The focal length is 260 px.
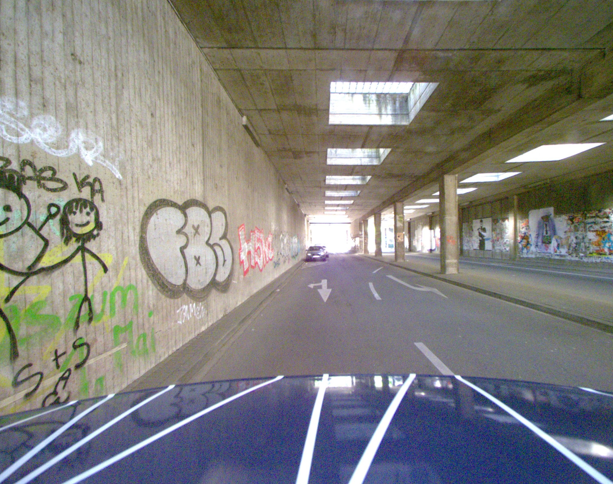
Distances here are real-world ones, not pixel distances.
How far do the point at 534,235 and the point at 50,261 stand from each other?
21.0 m

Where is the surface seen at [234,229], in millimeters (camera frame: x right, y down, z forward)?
(-1701, -292, 6309)

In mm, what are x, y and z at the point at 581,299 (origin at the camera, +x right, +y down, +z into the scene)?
(7157, 1493, 6099)

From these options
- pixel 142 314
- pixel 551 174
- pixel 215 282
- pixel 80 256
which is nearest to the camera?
pixel 80 256

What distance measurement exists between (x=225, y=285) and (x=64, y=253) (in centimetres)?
353

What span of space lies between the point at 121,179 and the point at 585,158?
15416 millimetres

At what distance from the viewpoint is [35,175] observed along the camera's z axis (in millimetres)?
2094

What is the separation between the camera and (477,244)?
70.3ft

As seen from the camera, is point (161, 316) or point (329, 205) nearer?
point (161, 316)

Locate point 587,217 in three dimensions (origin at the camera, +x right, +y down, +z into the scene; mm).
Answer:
(14191, -1246, 11879)

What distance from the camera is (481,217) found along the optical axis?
2073 cm

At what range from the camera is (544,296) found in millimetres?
6192

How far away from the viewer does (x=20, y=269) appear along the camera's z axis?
1.93 metres

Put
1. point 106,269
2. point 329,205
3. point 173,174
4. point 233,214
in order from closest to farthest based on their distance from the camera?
point 106,269, point 173,174, point 233,214, point 329,205

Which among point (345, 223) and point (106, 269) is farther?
point (345, 223)

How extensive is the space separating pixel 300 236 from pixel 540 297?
18.5 metres

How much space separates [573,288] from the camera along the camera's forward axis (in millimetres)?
7554

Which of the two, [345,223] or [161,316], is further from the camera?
[345,223]

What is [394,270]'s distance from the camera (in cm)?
1407

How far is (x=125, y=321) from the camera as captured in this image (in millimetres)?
2890

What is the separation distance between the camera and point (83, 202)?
2.46m

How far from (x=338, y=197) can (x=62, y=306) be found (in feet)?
56.6

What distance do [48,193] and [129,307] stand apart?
1.35 meters
